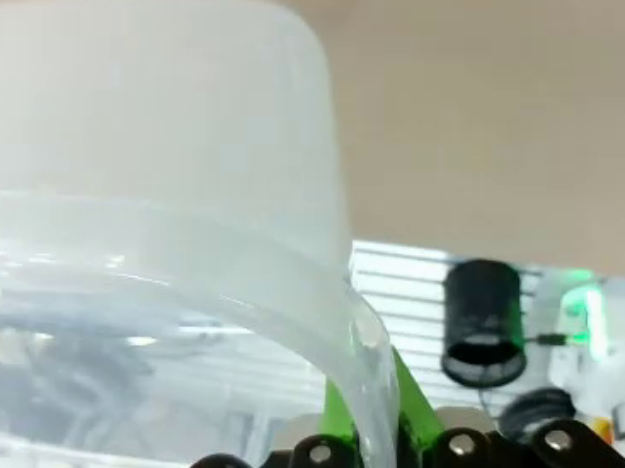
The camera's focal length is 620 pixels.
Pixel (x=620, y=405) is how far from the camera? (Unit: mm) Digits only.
471
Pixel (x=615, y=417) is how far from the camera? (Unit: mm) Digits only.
475
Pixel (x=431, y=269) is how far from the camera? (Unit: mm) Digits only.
585
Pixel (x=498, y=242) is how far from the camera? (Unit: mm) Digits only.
384
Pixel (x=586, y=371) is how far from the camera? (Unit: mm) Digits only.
561
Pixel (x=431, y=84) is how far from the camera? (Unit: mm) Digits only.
318
